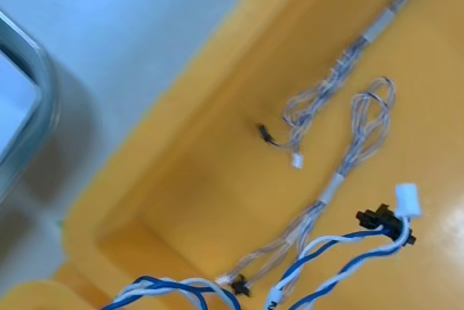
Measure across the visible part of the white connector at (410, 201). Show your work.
Physical size ~ 1.4 cm
Opposite edges: (397, 201), (420, 201)
Apparent size = 420 - 397 = 23 px
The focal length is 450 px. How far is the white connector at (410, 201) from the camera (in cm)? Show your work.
Distance from the camera = focal length * physical size / apparent size = 450 * 1.4 / 23 = 27.4 cm
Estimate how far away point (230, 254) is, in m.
0.284
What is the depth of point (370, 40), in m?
0.249
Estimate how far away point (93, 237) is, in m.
0.220
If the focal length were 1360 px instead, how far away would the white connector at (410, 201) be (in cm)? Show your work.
Distance from the camera = focal length * physical size / apparent size = 1360 * 1.4 / 23 = 82.8 cm
